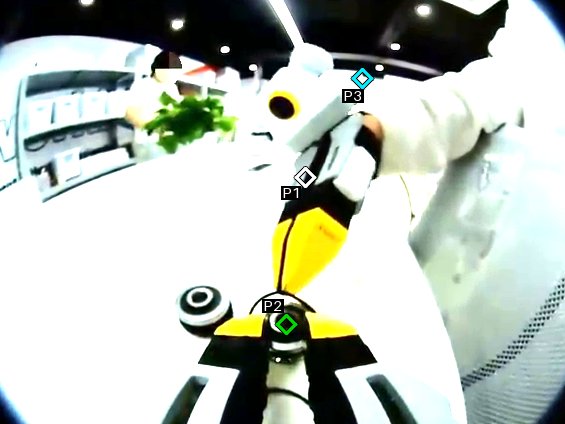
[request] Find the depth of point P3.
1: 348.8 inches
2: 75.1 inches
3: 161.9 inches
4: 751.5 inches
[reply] 3
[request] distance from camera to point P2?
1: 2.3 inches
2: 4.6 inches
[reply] 2
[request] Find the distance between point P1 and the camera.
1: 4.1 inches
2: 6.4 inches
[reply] 2
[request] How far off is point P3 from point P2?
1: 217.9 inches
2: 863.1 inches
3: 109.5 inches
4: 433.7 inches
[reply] 1
